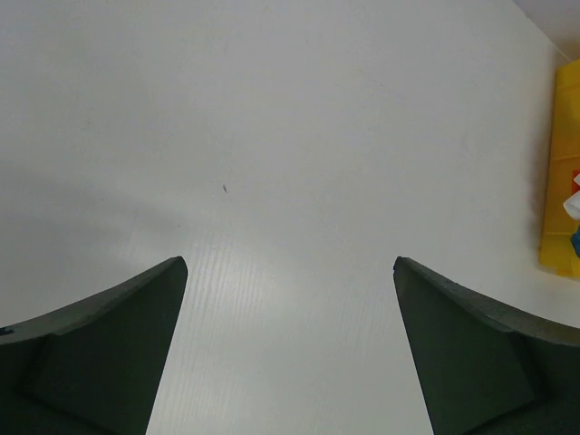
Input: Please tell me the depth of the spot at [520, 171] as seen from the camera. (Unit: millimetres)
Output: 536 mm
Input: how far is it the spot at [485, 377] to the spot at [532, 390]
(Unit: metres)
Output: 0.016 m
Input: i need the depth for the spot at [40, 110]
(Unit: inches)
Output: 9.6 in
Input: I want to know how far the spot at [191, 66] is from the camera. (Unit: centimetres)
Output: 29.6 cm
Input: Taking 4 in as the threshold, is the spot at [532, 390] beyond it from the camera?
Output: No
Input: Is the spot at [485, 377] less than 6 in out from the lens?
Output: Yes
